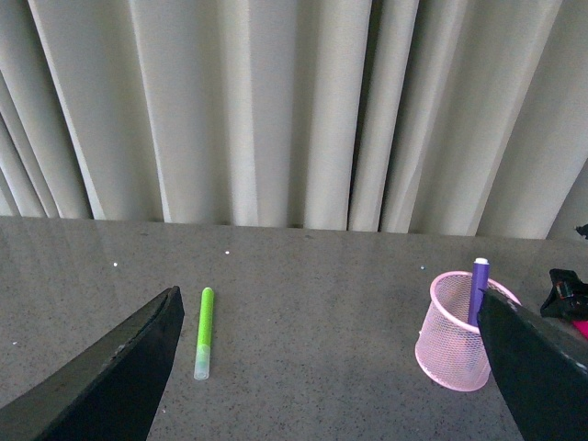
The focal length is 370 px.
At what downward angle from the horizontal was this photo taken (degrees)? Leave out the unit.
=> 30
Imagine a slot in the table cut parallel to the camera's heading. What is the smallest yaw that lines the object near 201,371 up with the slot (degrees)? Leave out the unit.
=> 9
